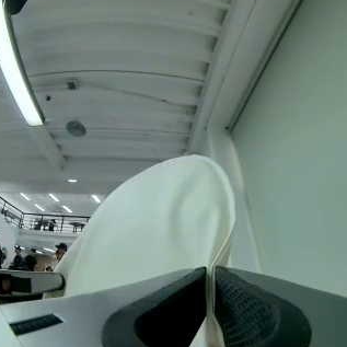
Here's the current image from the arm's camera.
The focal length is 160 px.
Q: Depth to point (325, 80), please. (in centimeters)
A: 48.1 centimeters.
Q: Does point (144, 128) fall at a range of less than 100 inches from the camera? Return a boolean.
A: True
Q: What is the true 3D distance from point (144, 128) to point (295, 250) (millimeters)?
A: 1858 millimeters.
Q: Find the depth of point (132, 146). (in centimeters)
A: 219.6 centimeters.
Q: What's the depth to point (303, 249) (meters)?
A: 0.551 meters.
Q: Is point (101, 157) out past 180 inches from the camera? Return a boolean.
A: False
